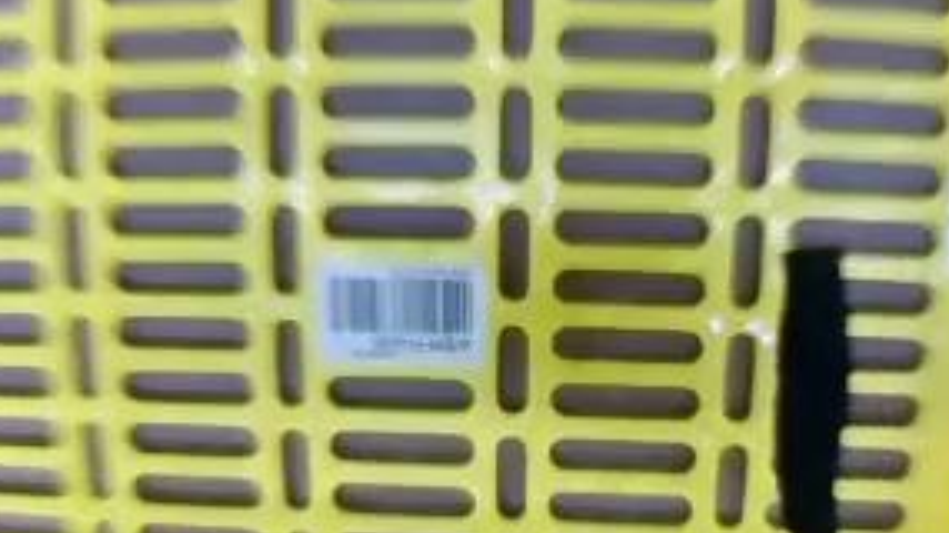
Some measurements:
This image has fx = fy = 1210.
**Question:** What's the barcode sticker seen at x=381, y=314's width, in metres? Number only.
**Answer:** 0.022

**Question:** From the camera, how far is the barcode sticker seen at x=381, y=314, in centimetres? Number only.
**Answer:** 27.8

